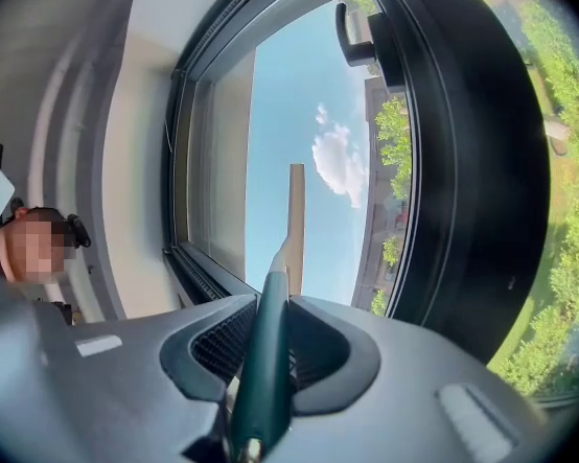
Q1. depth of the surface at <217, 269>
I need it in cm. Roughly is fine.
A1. 44

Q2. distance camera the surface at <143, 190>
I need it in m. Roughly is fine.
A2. 0.50

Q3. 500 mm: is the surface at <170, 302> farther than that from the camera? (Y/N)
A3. Y

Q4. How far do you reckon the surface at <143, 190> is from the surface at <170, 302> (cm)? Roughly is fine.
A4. 57

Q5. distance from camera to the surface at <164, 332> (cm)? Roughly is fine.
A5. 4

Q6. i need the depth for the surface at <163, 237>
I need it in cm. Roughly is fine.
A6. 60

